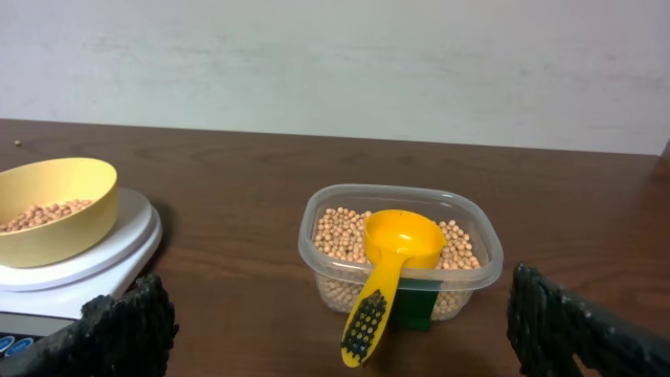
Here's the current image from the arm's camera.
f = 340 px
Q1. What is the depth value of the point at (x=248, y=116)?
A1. Estimated at 60.7 cm.

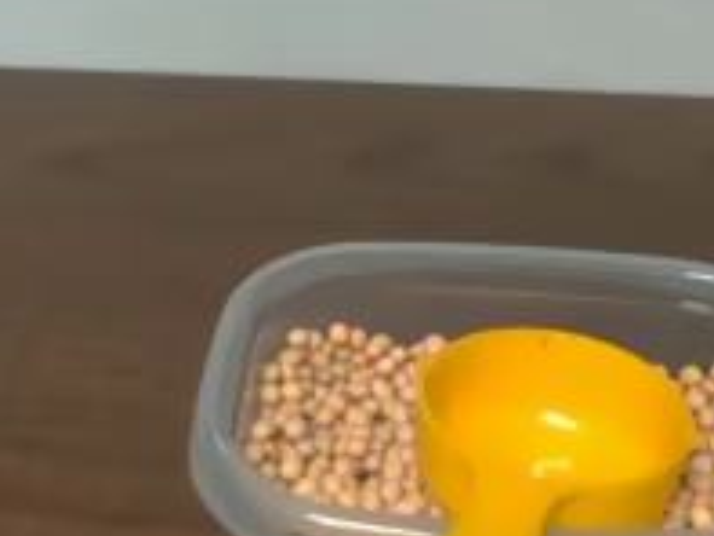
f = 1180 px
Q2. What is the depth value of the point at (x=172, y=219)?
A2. Estimated at 49.4 cm.

